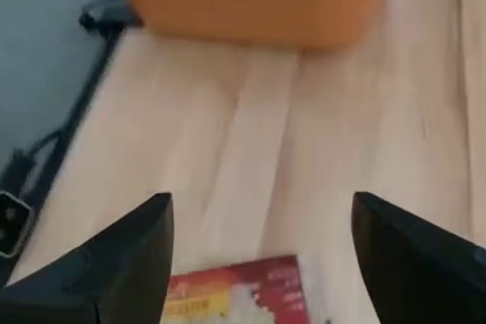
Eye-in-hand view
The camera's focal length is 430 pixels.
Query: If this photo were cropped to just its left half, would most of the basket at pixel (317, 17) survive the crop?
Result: no
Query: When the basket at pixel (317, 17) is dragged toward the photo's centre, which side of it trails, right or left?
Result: right
